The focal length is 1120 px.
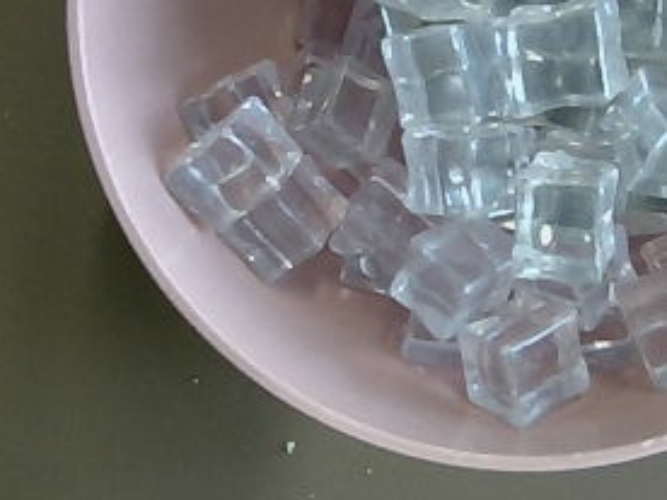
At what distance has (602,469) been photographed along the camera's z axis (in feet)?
1.12

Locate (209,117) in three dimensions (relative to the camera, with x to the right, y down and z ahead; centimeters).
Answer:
(-3.2, -3.4, 29.1)

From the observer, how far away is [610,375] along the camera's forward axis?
271 millimetres

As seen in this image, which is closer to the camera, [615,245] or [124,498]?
[615,245]

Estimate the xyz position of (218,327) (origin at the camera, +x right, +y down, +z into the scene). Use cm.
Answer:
(-2.5, 1.7, 24.9)

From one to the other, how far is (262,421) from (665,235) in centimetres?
14.1

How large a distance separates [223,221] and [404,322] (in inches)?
2.20

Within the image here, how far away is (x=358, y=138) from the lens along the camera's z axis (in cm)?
28.4

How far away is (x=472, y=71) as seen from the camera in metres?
0.25

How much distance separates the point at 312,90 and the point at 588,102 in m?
0.08

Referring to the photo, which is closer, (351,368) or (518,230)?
(518,230)

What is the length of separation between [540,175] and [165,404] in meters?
0.15

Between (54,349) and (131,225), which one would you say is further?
(54,349)

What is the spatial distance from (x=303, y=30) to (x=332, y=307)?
82 millimetres

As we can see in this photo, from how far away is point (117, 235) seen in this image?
34.9cm

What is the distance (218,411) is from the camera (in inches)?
13.81

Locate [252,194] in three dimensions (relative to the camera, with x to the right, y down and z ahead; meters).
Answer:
(-0.020, -0.014, 0.277)

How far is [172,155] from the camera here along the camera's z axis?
11.06 inches

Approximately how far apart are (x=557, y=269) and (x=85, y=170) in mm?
163

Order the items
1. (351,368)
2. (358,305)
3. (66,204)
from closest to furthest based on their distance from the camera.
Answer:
(351,368)
(358,305)
(66,204)

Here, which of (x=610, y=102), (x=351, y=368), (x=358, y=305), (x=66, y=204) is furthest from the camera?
(x=66, y=204)

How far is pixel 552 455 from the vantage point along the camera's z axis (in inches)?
9.64

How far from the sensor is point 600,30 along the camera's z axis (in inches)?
9.41
